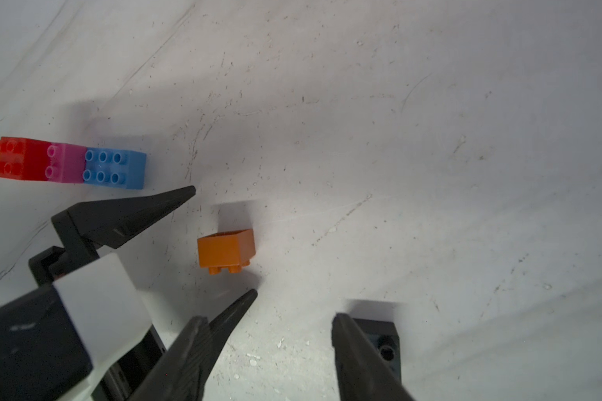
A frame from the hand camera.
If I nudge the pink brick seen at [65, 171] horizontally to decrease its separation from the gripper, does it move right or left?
right
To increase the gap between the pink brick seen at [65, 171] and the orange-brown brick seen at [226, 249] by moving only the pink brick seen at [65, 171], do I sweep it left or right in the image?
left
